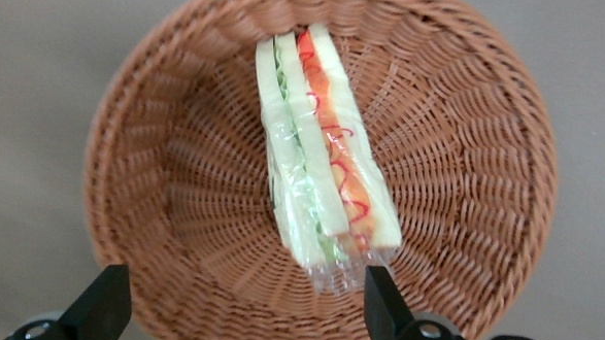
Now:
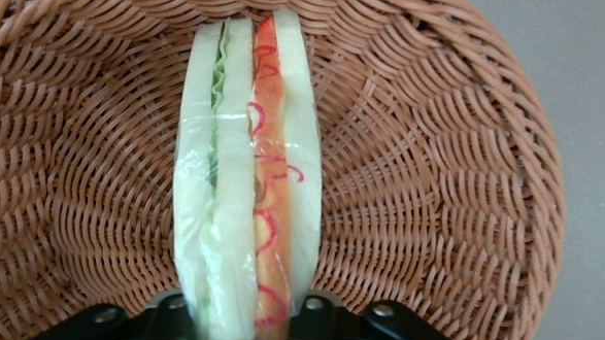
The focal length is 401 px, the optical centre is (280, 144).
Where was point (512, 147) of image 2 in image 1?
[505, 94]
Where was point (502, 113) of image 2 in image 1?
[493, 70]
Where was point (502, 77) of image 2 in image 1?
[488, 45]
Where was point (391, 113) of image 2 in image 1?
[412, 85]
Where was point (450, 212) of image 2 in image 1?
[470, 154]
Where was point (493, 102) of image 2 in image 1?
[484, 63]
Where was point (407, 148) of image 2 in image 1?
[429, 110]
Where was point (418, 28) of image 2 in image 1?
[423, 20]
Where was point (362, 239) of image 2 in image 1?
[405, 185]
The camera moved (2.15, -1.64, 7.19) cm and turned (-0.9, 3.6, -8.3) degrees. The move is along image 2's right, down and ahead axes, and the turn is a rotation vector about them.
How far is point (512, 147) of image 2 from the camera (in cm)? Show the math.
Same point in image 1: (505, 94)
Lens distortion: small
Without the rotation = (505, 94) rotated by (0.9, -3.6, 8.3) degrees = (478, 120)
Shift in x = 478 − 512 = -34 px
Pixels from centre = 478 − 280 = 198 px
Depth = (focal length × move right − pixels from centre × move ahead) ÷ shift = (401 × 2.15 − 198 × 7.19) ÷ (-34) = (862.15 − 1423.62) ÷ (-34) = -561.47 ÷ (-34) = 16.5 cm
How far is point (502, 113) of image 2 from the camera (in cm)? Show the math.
Same point in image 1: (493, 70)
Lens distortion: small
Without the rotation = (493, 70) rotated by (0.9, -3.6, 8.3) degrees = (471, 95)
Shift in x = 471 − 502 = -31 px
Pixels from centre = 471 − 280 = 191 px
Depth = (focal length × move right − pixels from centre × move ahead) ÷ shift = (401 × 2.15 − 191 × 7.19) ÷ (-31) = (862.15 − 1373.29) ÷ (-31) = -511.14 ÷ (-31) = 16.5 cm
